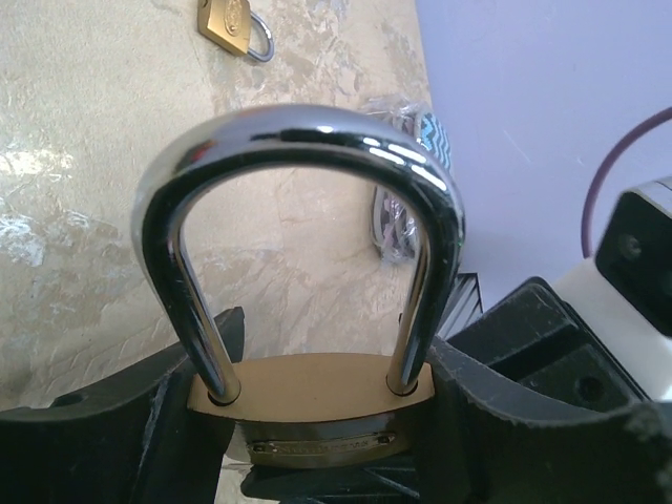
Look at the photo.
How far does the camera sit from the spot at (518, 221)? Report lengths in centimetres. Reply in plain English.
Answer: Seen from the camera, the spot at (518, 221) lies at a depth of 60.9 cm.
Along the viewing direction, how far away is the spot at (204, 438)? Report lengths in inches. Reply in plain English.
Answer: Looking through the camera, the spot at (204, 438) is about 4.3 in away.
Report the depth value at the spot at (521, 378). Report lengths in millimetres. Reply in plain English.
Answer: Measured from the camera, the spot at (521, 378) is 148 mm away.
